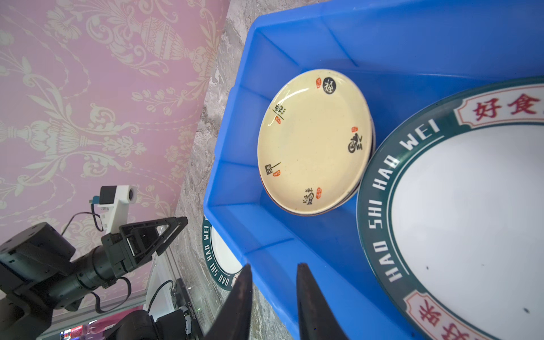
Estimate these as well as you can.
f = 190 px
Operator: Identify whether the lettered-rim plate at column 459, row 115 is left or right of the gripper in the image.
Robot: Right
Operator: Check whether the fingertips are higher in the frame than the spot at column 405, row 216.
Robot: No
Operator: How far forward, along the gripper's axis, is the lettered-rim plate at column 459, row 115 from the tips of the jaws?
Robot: About 8 cm
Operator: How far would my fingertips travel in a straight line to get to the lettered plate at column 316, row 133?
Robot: About 17 cm
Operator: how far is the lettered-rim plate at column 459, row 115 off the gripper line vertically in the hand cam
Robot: Up: 5 cm
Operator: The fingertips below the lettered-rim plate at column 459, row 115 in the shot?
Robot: Yes
